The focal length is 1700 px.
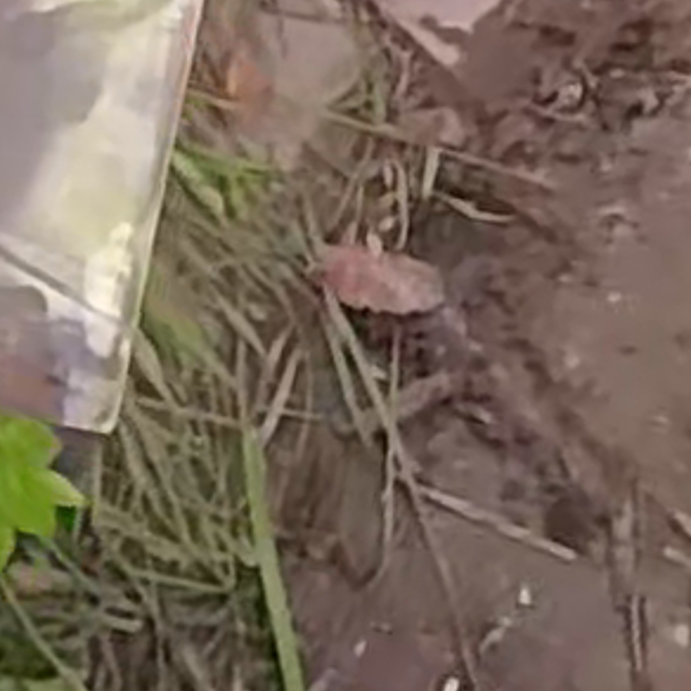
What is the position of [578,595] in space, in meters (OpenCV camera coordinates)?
(0.140, 0.149, 1.053)

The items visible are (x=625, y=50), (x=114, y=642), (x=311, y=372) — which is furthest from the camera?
(x=625, y=50)

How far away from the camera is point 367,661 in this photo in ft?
3.396

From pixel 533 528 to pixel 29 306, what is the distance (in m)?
0.649

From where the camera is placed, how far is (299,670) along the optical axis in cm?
103.2

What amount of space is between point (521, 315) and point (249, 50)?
254 millimetres

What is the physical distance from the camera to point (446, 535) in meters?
1.074

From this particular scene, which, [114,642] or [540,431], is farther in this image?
[540,431]

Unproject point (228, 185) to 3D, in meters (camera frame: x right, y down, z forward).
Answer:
(-0.076, -0.103, 1.092)

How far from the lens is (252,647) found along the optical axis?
1.034 metres

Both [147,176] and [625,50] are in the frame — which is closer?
[147,176]

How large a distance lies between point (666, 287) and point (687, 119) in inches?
5.55

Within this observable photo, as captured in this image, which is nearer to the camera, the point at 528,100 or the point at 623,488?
the point at 623,488

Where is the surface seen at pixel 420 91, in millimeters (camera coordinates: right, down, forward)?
(52, -178, 1183)

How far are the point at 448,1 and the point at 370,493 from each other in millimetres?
365

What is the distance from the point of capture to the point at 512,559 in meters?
1.064

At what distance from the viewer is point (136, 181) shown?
464 mm

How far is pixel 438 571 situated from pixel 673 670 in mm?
148

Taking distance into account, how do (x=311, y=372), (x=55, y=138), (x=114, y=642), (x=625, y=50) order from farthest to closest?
(x=625, y=50), (x=311, y=372), (x=114, y=642), (x=55, y=138)

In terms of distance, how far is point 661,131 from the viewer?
4.009 feet

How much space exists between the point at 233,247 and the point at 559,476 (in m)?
0.252

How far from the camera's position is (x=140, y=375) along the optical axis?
1034mm

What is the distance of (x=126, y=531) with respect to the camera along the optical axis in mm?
978
